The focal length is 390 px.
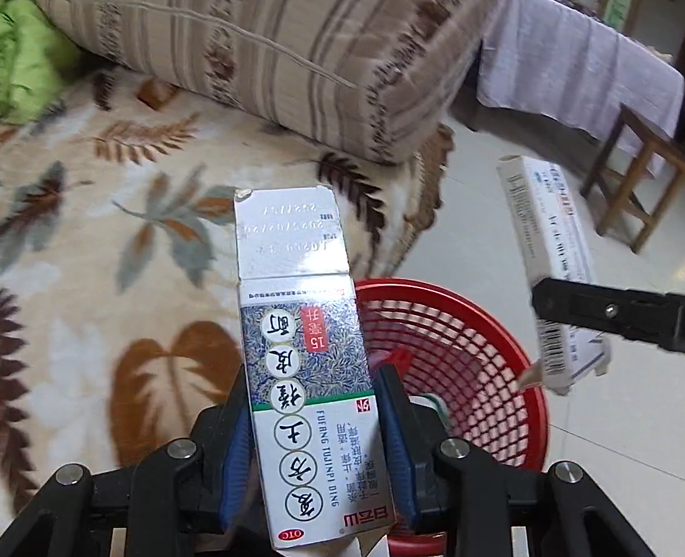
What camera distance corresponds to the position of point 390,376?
105 millimetres

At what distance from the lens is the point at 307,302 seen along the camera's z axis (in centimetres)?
10.5

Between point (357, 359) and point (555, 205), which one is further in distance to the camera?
point (555, 205)

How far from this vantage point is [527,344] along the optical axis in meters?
0.87

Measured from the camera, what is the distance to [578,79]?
1.33 metres

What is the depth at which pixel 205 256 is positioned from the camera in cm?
30.0

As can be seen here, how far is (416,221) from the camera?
574 millimetres

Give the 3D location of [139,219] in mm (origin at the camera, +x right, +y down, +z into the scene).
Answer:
(-186, -54, 317)

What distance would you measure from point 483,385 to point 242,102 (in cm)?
45.2

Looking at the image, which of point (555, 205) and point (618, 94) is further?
point (618, 94)

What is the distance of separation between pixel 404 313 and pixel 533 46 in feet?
5.42

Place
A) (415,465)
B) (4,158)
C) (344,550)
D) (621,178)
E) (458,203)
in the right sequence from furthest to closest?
1. (621,178)
2. (458,203)
3. (4,158)
4. (344,550)
5. (415,465)

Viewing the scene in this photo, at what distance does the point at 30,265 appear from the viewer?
257 millimetres

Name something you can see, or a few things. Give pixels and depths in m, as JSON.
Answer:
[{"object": "grey-and-white carton", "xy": [305, 378], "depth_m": 0.096}, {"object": "leaf-patterned bed blanket", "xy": [7, 247], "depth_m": 0.266}]

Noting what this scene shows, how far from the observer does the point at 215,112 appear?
49.8 centimetres

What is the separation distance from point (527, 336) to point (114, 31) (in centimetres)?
109.3

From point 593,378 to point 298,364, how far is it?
39.65 inches

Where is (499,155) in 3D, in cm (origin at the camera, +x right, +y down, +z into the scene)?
(70.3, -54.3, 155.0)
